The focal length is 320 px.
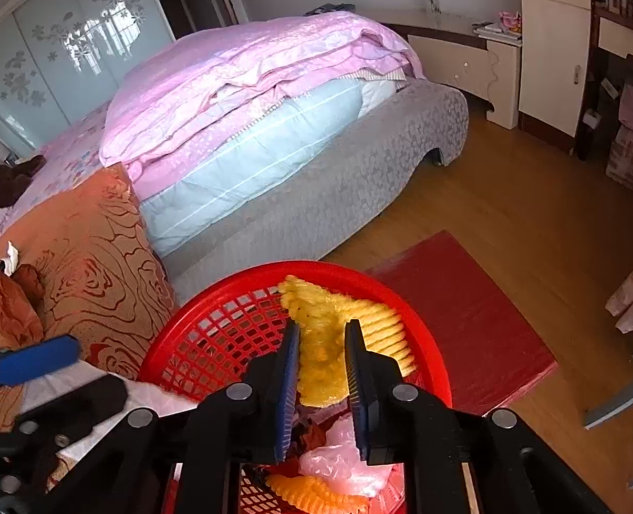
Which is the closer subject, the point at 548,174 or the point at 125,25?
the point at 548,174

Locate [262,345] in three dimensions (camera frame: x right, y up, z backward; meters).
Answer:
(-0.046, -0.074, -0.264)

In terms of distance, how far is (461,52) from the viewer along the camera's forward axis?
107.8 centimetres

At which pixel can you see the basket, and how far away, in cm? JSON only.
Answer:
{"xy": [221, 328], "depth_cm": 24.0}

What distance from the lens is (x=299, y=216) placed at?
791 mm

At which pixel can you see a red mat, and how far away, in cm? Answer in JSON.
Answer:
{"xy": [457, 317], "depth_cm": 35.7}

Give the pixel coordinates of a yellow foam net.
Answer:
(321, 354)

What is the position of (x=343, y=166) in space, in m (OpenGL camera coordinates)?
(0.068, 0.228, -0.792)

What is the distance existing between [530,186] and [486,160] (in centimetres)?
19.9

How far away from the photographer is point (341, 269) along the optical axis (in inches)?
8.45

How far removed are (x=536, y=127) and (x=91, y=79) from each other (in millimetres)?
3839

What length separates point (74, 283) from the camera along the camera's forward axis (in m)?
0.213

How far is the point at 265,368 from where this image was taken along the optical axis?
89 mm

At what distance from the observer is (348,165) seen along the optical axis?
79.4cm

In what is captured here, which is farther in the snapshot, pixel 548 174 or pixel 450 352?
pixel 548 174

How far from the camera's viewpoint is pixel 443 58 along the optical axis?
118.2 centimetres

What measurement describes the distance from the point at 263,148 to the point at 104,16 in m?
3.320

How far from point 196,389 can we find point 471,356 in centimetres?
28.6

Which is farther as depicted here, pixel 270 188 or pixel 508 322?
pixel 270 188

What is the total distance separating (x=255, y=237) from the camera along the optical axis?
751mm
